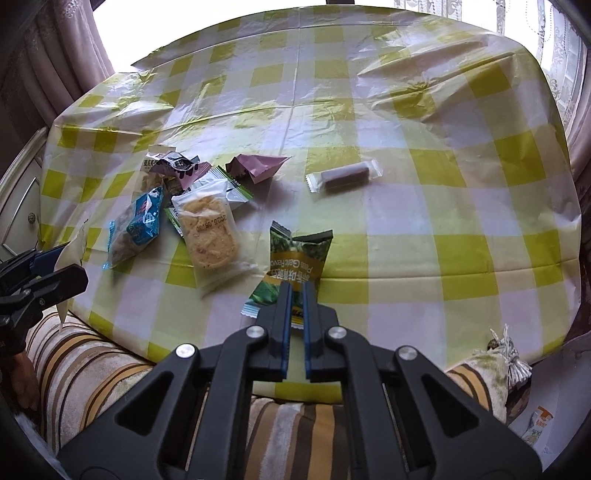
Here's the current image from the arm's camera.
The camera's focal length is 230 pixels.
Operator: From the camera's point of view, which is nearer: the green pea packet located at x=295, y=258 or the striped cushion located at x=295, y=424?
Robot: It looks like the striped cushion is nearer.
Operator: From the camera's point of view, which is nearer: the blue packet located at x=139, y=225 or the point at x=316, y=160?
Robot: It looks like the blue packet located at x=139, y=225 is nearer.
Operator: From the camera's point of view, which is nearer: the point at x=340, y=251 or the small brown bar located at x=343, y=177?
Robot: It looks like the point at x=340, y=251 is nearer.
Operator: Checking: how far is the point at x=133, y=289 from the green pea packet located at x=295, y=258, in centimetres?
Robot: roughly 16.8 cm
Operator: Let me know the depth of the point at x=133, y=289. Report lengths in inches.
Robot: Looks like 6.8 in.
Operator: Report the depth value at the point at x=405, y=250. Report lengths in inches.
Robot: Estimated at 6.3 in.
